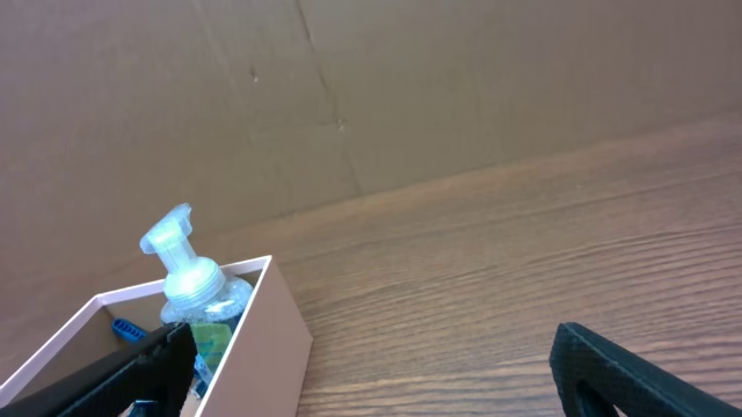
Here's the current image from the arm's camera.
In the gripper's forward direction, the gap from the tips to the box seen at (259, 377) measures 11.7 centimeters.
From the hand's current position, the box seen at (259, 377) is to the left.
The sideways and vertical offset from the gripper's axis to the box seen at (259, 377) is 7.7 centimeters to the left and 14.6 centimeters down.
